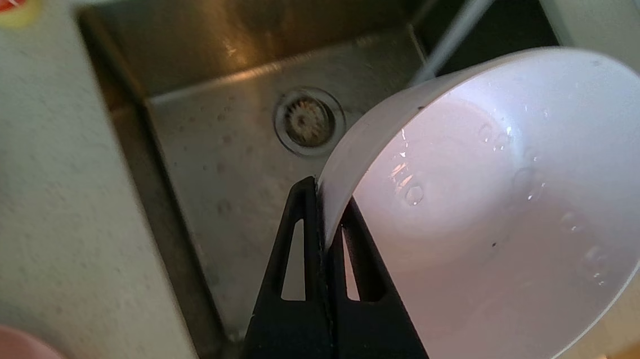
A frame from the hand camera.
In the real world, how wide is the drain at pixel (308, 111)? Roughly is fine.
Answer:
~12 centimetres
